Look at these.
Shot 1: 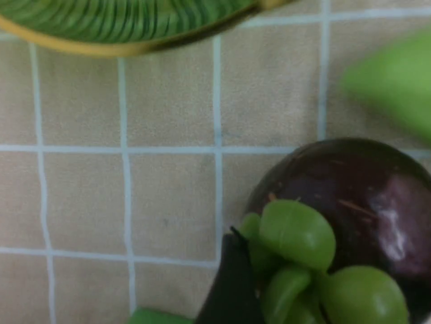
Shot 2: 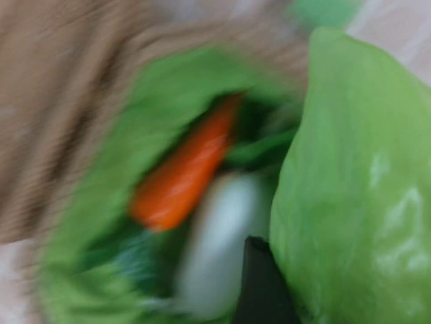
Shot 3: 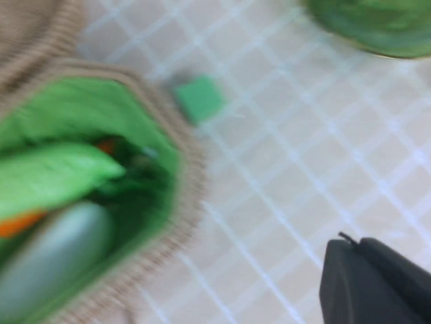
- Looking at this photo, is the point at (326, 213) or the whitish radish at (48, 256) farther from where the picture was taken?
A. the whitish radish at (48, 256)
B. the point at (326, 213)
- B
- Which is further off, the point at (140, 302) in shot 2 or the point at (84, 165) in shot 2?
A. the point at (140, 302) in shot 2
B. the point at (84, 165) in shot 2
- A
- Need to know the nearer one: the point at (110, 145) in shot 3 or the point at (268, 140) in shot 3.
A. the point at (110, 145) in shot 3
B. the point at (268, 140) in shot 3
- A
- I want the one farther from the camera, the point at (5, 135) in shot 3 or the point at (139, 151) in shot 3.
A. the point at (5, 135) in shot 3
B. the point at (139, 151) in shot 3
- B
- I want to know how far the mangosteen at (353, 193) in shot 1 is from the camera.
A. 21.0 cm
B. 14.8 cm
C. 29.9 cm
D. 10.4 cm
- D
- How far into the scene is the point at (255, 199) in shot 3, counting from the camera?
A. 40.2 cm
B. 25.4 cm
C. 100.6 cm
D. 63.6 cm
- A
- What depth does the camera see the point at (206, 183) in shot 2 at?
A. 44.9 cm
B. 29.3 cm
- B
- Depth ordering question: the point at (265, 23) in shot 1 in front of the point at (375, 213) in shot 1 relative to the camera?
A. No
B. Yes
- A
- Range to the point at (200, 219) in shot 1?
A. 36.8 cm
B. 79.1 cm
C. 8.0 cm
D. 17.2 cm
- D
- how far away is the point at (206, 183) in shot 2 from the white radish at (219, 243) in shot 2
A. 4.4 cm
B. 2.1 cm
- A
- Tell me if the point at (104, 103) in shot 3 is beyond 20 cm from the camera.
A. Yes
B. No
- A
